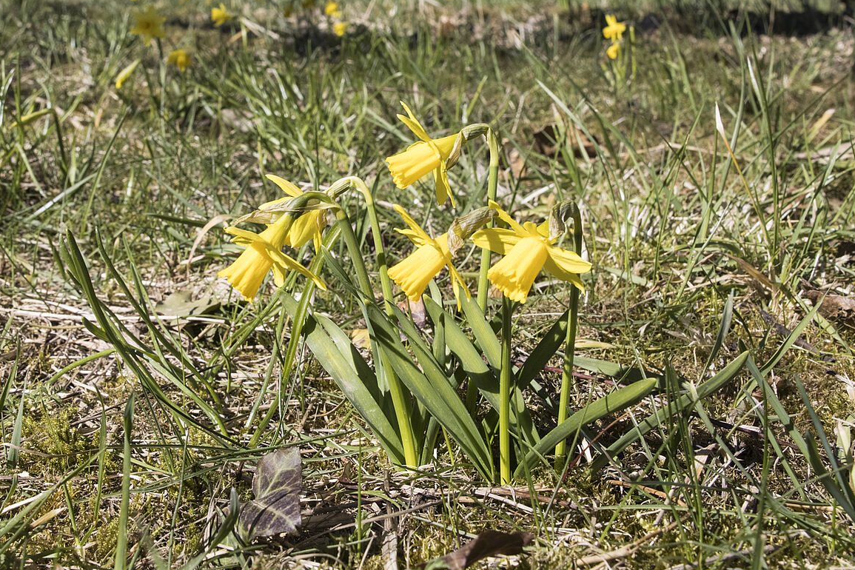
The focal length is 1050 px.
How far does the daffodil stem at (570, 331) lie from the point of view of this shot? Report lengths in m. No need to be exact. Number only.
0.52
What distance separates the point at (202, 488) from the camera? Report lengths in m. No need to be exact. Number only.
0.55
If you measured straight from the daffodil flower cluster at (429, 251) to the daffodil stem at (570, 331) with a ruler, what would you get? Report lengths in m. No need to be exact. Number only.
0.08
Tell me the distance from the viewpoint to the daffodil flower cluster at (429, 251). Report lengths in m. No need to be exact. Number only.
0.51
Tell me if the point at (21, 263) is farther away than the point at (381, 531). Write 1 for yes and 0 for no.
1
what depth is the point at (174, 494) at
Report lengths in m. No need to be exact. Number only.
0.55
